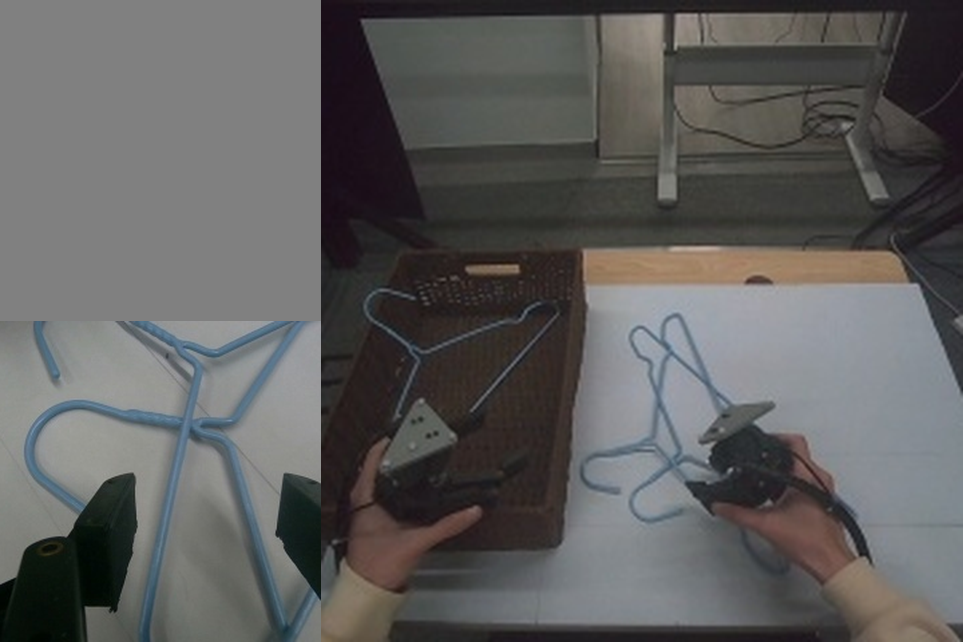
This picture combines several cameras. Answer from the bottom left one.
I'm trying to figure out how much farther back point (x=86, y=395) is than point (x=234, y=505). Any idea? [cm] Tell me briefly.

Roughly 2.0 cm farther from the camera.

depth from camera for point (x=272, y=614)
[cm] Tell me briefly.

Its depth is about 12.0 cm.

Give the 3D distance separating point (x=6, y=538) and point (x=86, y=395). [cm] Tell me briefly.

~8.0 cm

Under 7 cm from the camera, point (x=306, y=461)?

no

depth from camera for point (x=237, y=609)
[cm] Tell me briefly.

It's 12.2 cm away.

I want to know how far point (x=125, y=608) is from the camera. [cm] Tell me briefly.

Depth: 12.4 cm.

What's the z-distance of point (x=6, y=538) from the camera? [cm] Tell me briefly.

Estimated at 13.5 cm.

